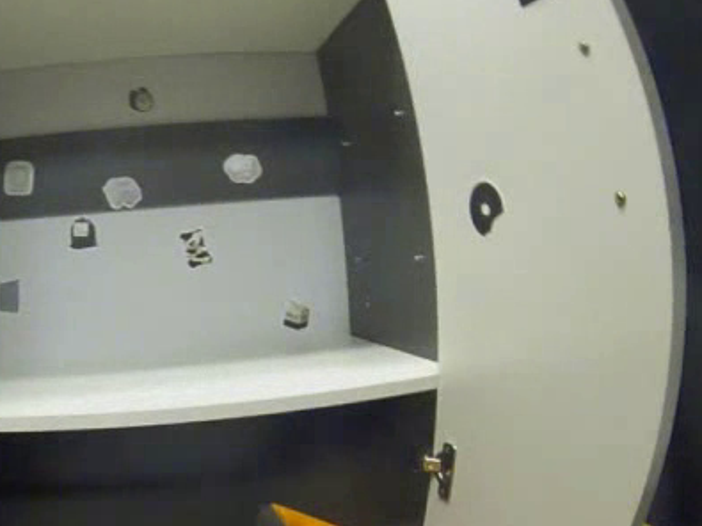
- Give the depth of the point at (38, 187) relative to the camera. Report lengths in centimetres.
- 60.8 centimetres
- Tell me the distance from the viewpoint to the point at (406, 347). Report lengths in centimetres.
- 60.2 centimetres
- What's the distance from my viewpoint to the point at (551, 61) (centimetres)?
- 32.7 centimetres
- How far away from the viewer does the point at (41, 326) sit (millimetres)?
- 606 millimetres
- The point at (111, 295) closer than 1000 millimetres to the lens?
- yes
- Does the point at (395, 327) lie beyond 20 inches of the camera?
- yes
